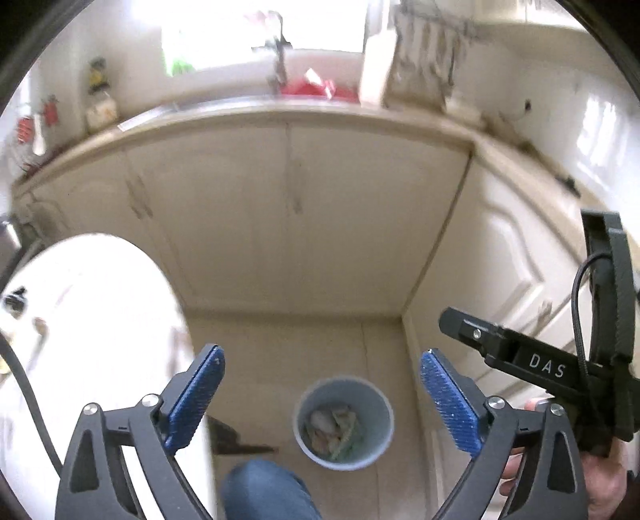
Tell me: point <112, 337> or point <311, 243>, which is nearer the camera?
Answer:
point <112, 337>
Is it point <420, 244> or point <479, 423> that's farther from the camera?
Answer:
point <420, 244>
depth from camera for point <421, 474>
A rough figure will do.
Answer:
about 62 centimetres
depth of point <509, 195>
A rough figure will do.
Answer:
about 36 centimetres
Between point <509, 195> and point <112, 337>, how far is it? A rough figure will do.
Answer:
about 60 centimetres
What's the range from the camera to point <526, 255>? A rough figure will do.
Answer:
about 34 centimetres
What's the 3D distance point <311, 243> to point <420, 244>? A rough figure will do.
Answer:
about 30 centimetres
